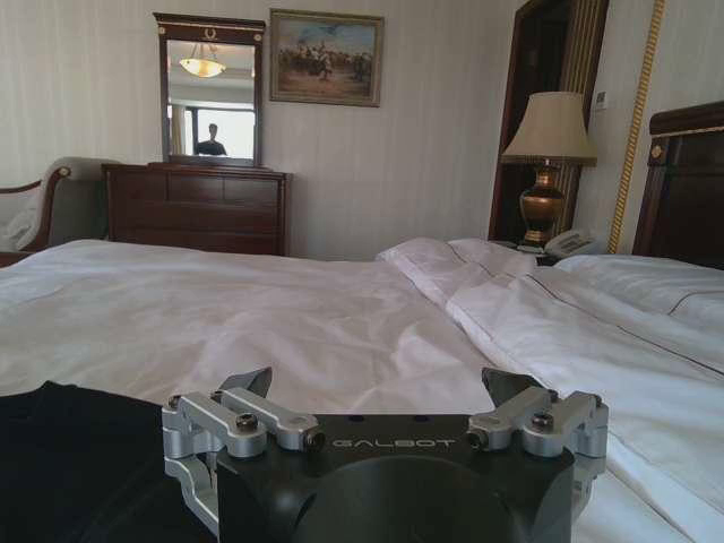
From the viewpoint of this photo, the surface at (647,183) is 166.4cm away.
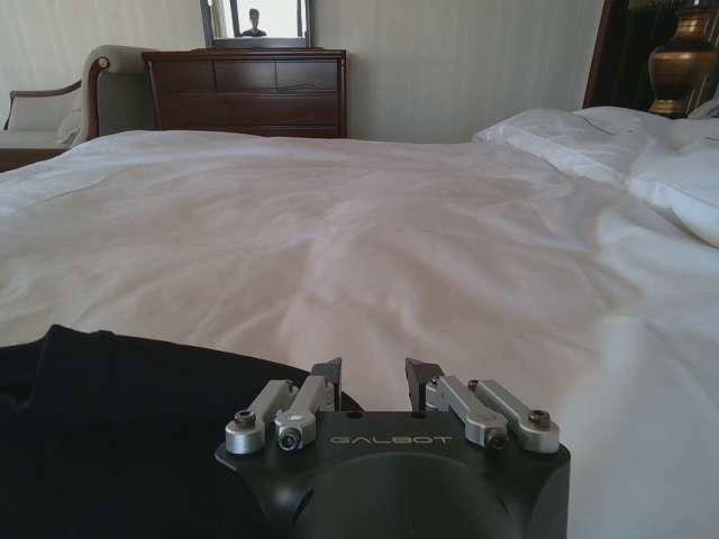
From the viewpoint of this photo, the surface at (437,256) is 41.9cm away.
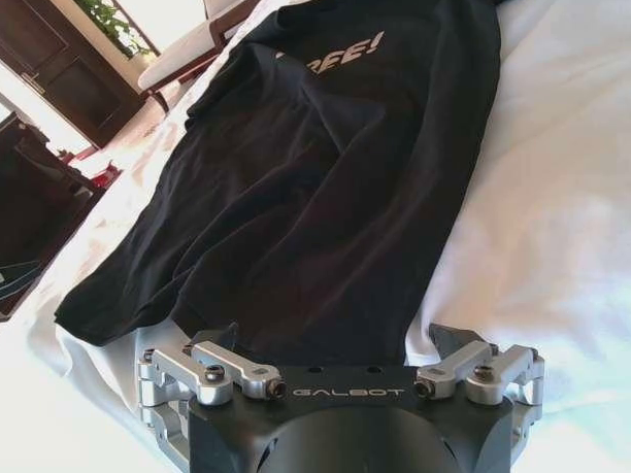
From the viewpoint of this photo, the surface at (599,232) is 20.2cm away.
